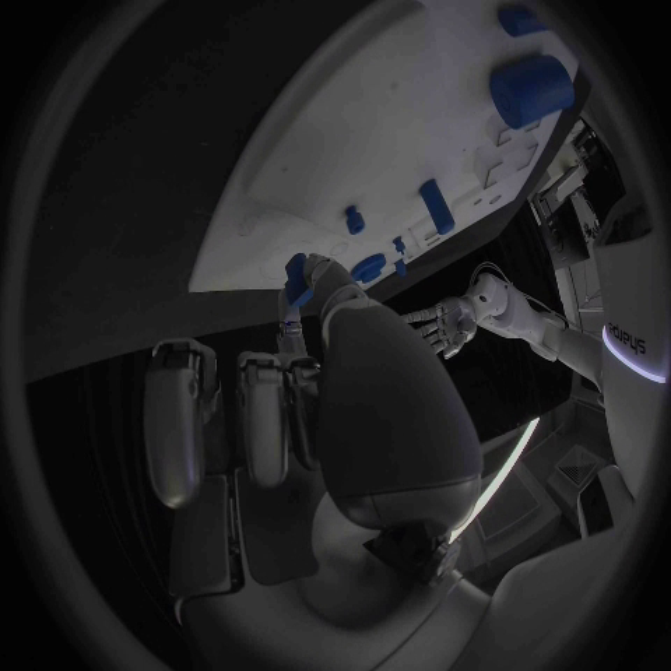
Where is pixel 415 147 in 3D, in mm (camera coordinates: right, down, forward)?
(56, -99, 93)

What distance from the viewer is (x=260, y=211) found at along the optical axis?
0.385ft

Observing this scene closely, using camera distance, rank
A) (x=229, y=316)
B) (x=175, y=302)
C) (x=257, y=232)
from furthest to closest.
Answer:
(x=229, y=316), (x=175, y=302), (x=257, y=232)

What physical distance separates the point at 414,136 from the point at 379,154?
2.5 cm

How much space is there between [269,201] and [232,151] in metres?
0.033

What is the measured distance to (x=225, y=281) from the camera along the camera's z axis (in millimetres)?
172

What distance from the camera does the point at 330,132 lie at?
7.1 centimetres

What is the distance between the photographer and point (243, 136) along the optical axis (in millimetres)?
72

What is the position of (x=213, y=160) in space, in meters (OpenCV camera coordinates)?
(-0.066, -0.078, 0.075)

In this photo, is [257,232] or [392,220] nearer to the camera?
[257,232]

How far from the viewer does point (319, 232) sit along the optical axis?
0.556ft

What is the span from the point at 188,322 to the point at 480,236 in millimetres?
705

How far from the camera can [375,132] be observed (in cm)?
7.8

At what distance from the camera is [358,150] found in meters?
0.087

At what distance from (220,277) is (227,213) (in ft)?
0.242

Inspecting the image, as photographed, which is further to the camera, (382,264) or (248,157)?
(382,264)

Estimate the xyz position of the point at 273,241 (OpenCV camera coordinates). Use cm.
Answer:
(-5.2, -6.6, 15.4)

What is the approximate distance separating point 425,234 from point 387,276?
199 mm

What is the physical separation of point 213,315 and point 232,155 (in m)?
0.195

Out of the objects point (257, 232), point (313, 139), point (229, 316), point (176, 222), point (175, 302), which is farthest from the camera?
point (229, 316)

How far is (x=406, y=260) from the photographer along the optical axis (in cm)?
37.3

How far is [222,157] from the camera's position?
76mm

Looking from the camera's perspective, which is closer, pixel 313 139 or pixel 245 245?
pixel 313 139
